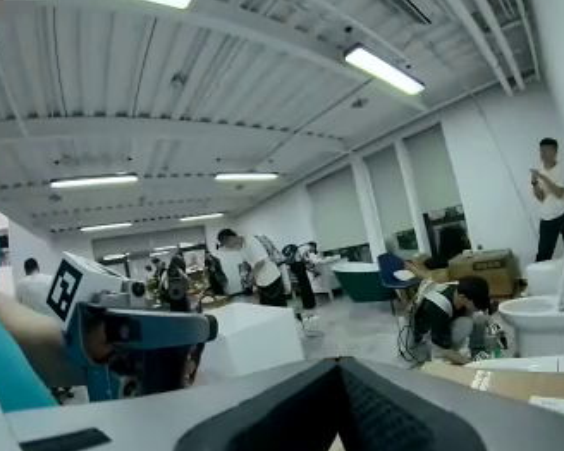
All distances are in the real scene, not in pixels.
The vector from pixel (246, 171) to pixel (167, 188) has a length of 1.51 m.
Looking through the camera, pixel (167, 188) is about 4.80 m away.
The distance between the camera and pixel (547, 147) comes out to 1.81 m.
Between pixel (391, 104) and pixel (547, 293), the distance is 3.06 m.
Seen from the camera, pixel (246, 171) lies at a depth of 4.71 m.
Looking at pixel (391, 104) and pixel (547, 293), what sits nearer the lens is pixel (547, 293).
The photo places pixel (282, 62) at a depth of 2.32 m.
